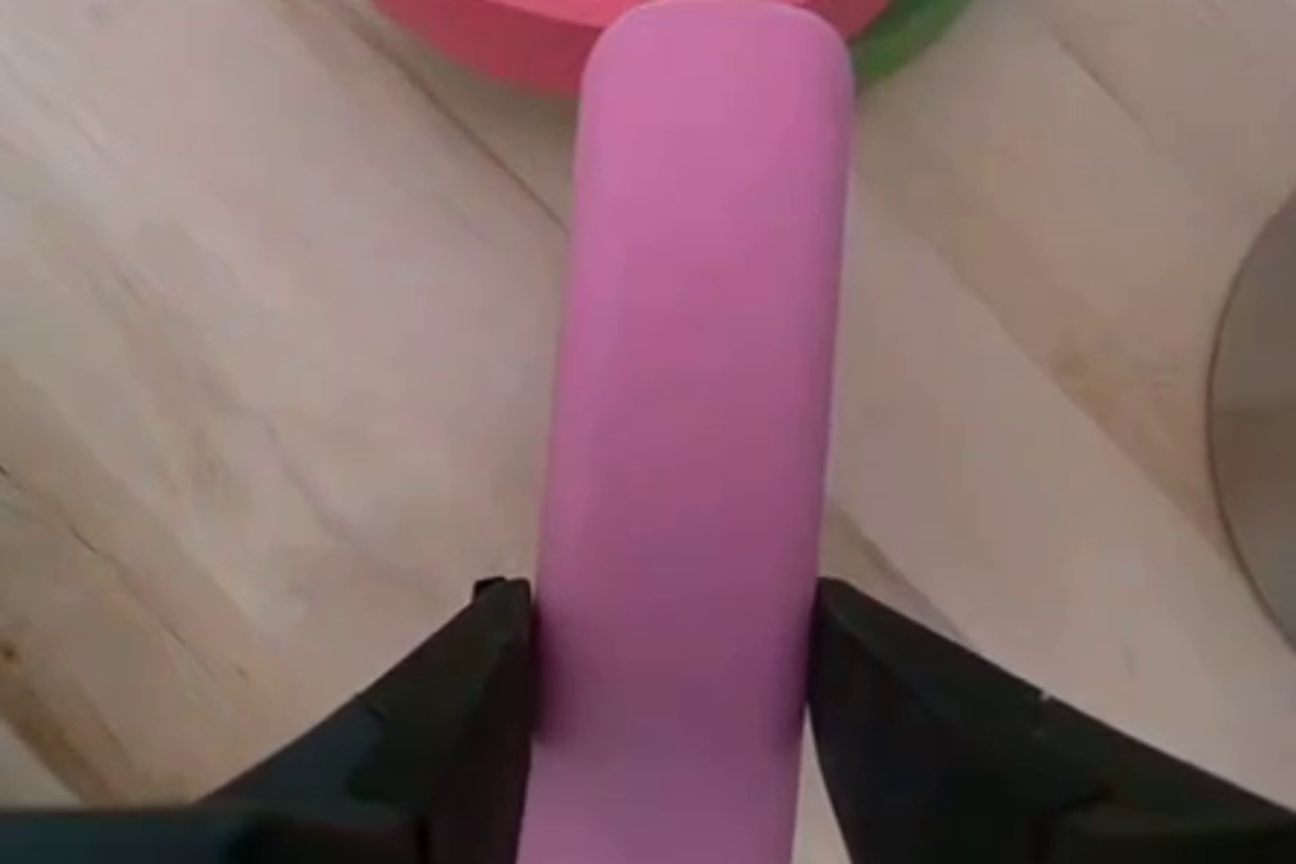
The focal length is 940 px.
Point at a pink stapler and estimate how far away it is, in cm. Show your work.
Position in the image: (688, 372)
Opposite edges: (549, 482), (821, 506)
Size in pixels = sqrt((821 - 549)^2 + (506 - 482)^2) = 273 px
Physical size ≈ 2.9 cm
Distance = focal length * physical size / size in pixels = 940 * 2.9 / 273 = 10.0 cm
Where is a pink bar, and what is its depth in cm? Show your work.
Position in the image: (688, 433)
Opposite edges: (550, 482), (821, 506)
Size in pixels = sqrt((821 - 550)^2 + (506 - 482)^2) = 272 px
Physical size ≈ 2.9 cm
Distance = focal length * physical size / size in pixels = 940 * 2.9 / 272 = 10.0 cm
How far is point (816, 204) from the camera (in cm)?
9.9
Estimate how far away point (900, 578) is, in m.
0.174
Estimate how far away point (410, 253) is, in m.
0.175
